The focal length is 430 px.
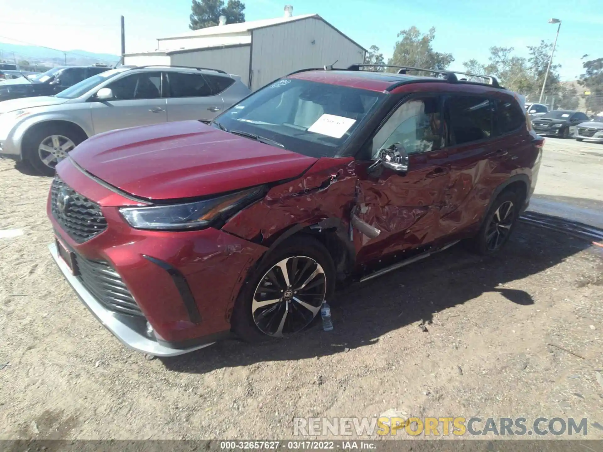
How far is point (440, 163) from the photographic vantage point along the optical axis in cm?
371

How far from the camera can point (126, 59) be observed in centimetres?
2556

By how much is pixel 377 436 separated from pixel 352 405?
0.77ft

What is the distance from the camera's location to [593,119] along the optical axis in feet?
72.9

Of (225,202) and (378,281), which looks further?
(378,281)

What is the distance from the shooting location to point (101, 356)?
280 cm

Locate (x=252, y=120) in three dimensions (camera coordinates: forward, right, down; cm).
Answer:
(379, -42, -92)

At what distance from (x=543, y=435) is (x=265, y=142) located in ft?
8.53

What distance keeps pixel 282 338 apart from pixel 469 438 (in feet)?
4.31

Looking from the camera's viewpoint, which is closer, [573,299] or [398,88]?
[398,88]

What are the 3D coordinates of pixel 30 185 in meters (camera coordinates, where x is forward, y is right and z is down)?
(6.25, -3.90, -0.58)

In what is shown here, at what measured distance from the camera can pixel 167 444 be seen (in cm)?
223

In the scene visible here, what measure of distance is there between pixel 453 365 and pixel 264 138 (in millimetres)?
2159

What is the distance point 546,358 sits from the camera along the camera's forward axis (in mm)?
3225

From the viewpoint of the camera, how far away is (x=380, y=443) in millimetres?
2365

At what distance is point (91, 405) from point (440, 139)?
3.28m

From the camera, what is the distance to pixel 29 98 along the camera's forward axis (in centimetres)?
748

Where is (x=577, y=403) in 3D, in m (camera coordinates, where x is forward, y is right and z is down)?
(2.80, 1.78, 1.15)

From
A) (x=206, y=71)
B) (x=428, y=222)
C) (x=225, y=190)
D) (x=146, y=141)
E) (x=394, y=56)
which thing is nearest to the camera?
(x=225, y=190)

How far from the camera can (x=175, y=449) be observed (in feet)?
7.24

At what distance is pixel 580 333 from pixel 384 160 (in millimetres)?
2234

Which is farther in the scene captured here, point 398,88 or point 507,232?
point 507,232

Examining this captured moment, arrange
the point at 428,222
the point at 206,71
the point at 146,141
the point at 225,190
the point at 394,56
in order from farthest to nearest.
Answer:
the point at 394,56, the point at 206,71, the point at 428,222, the point at 146,141, the point at 225,190
